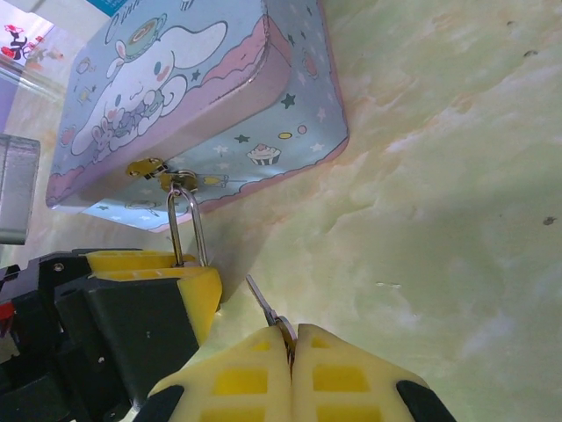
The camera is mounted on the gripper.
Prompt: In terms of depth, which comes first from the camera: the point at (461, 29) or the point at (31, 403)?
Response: Comparing how far the point at (461, 29) and the point at (31, 403) are from the camera, the nearer is the point at (31, 403).

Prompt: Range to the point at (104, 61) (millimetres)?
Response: The camera is separated from the point at (104, 61) by 215 mm.

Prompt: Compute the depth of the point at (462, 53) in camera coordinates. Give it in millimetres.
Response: The distance from the camera to the point at (462, 53) comes out to 159 mm.

